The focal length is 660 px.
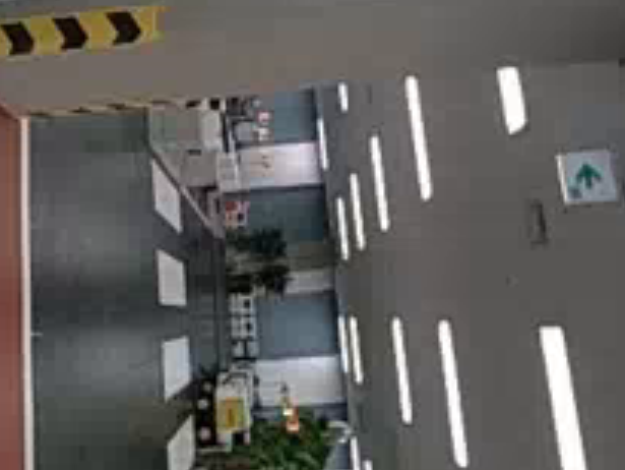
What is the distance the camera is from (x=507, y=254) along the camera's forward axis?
4792 millimetres

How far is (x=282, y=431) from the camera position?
30.750 ft

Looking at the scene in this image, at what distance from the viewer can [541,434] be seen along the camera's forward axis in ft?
15.00

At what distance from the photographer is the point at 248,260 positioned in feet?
50.74

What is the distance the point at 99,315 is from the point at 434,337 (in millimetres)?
3869

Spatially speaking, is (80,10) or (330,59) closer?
(80,10)

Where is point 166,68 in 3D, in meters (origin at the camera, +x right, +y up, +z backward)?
(-0.574, 0.652, -2.505)

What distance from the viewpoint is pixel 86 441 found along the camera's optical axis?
3793 mm

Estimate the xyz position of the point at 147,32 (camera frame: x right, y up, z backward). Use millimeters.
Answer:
(-563, 696, -2169)

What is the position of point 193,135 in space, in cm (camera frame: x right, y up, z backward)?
(-129.9, 107.7, -704.4)

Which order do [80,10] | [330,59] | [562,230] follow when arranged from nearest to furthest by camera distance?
[80,10] → [330,59] → [562,230]

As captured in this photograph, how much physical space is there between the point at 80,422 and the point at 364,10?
2.75 metres

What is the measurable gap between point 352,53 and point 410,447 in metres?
7.02

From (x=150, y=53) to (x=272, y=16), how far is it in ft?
1.63

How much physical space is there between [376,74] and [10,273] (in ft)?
5.92

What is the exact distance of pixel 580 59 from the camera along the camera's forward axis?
297.6 cm

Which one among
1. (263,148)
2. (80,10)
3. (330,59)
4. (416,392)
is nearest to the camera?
(80,10)

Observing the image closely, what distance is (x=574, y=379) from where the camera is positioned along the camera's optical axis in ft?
13.07

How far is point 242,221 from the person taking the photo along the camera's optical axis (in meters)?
15.65

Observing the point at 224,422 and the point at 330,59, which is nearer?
the point at 330,59

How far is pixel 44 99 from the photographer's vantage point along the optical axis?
267.0 centimetres

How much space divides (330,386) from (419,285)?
840.0cm
